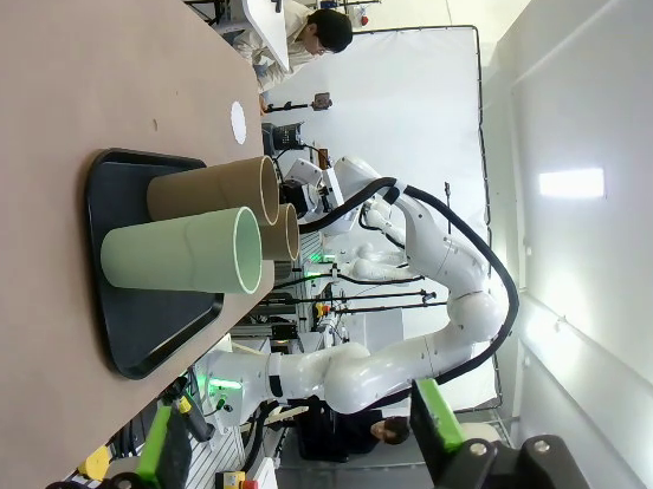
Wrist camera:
1. How far away from the viewer does pixel (605, 49) sit? Round it.
2.1 m
2. Guess how far pixel (581, 405) is from the lens. Round it.
2.6 m
3. Check: pixel (600, 154) nearer than 5 m to camera? Reply YES or NO.
YES
4. Work out how far pixel (584, 155) is from the camera's viewpoint. Round it.
2.6 m
5. Tell me how far it is between pixel (624, 473) and pixel (353, 56). Round it.
3.7 m
6. depth of pixel (302, 87)
Round it.
3.4 m
7. Which one is more in the foreground, pixel (624, 473) or pixel (353, 56)?
pixel (624, 473)
